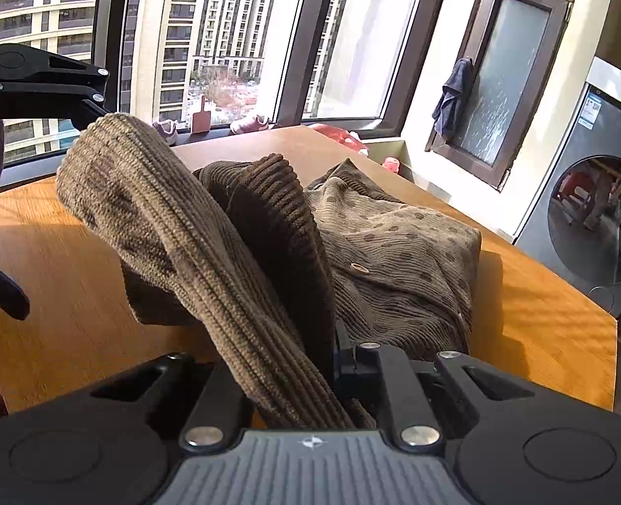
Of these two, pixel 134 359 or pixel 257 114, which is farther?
pixel 257 114

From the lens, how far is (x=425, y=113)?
65.29 inches

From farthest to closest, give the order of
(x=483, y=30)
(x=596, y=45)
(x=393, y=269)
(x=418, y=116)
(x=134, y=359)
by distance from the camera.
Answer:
(x=418, y=116), (x=483, y=30), (x=596, y=45), (x=393, y=269), (x=134, y=359)

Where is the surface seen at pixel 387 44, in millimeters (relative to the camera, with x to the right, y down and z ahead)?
(373, -1006, 1564)

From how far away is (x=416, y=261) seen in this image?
0.27m

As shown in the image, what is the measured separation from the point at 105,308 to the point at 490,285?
36.0cm

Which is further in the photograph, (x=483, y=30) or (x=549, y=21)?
(x=483, y=30)

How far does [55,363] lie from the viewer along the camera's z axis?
0.602 ft

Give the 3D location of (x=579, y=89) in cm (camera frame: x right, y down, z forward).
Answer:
(107.0, -63.9, 107.0)

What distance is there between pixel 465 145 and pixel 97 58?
5.057 feet

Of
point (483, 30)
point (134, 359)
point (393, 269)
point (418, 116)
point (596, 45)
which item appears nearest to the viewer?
point (134, 359)

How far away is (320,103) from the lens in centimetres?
142.7

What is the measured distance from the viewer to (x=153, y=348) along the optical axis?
21.5 cm

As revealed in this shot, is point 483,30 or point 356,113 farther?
point 356,113

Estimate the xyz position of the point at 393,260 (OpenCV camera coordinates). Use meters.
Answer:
(0.060, 0.006, 0.263)

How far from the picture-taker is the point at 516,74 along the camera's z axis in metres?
1.28

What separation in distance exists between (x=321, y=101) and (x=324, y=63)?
0.18m

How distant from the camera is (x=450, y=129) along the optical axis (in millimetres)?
1565

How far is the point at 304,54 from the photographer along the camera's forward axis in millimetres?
1159

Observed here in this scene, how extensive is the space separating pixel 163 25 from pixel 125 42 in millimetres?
130

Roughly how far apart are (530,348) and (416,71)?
165.2 centimetres

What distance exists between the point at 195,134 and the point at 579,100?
1.44 meters

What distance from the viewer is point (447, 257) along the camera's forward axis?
281mm
